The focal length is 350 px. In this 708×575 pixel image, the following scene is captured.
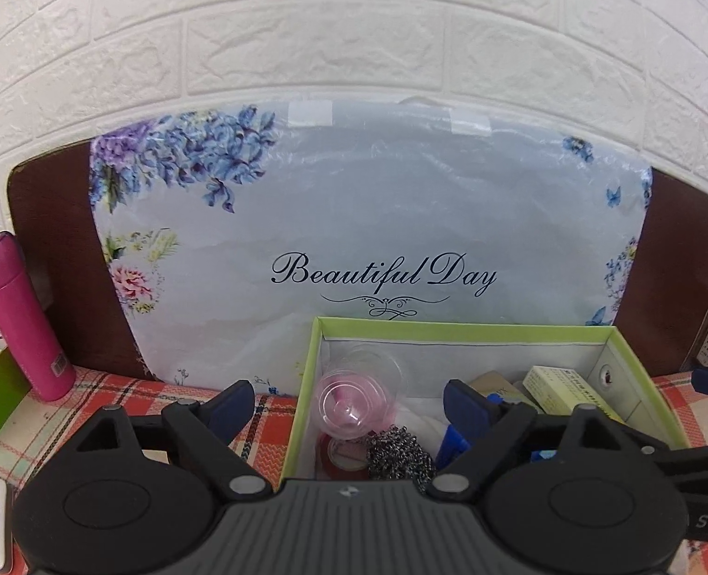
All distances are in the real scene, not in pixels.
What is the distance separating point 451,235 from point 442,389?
138mm

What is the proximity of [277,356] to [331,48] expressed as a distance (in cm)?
25.4

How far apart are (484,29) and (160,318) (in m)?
0.358

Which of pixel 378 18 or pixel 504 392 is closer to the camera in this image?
pixel 378 18

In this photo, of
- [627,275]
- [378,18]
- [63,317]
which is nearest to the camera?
[378,18]

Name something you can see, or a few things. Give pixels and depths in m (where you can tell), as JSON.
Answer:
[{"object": "floral bag", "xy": [376, 246], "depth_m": 0.245}, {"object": "clear plastic cup", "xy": [353, 396]}, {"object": "steel scourer", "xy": [397, 454], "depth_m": 0.205}, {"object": "green-rimmed box", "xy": [464, 330], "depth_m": 0.263}, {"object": "yellow medicine box", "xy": [567, 390], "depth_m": 0.237}, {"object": "pink bottle", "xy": [22, 320]}]

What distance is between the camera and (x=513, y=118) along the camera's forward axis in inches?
8.30

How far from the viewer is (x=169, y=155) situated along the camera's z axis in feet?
0.693

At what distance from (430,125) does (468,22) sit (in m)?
0.094

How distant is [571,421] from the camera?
7.6 cm

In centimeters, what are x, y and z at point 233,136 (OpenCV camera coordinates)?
(-8.1, -10.3, 20.8)

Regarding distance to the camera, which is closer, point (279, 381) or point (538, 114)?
point (538, 114)

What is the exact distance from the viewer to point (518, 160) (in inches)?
8.39

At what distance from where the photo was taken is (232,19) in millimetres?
184

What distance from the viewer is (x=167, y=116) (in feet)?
0.682

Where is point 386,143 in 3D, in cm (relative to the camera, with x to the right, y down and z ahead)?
(2.1, -9.4, 21.2)

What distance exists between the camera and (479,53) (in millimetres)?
197

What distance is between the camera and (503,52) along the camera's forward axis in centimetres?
19.4
